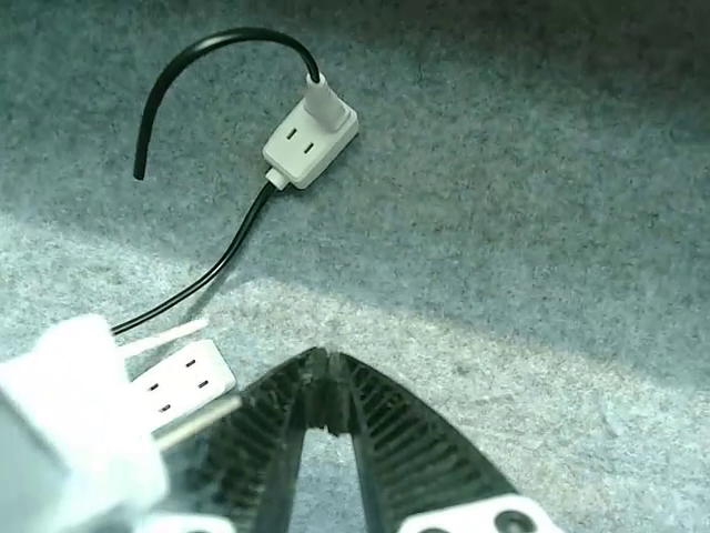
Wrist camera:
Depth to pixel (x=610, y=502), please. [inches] I'd say 9.9in.
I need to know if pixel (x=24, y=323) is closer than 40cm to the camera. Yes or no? Yes
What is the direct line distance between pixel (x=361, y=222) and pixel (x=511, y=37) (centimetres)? Somewhere around 13.6cm.
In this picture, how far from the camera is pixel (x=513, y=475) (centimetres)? It's roughly 25.3cm from the lens.
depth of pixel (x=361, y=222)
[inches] I'd say 10.7in.
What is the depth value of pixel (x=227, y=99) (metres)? About 0.281m.
